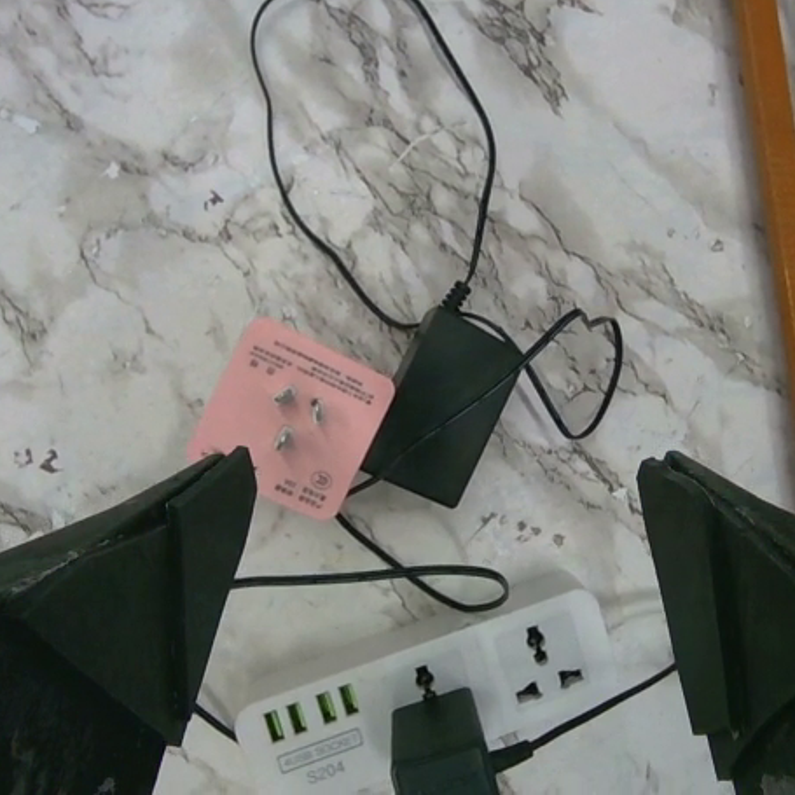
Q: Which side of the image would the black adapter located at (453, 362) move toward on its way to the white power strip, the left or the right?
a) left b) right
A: a
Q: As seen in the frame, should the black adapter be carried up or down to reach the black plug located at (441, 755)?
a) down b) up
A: a
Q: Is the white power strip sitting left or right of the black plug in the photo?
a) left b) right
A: a
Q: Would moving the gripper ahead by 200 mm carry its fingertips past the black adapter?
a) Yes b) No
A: a
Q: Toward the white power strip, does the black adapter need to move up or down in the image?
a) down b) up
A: a
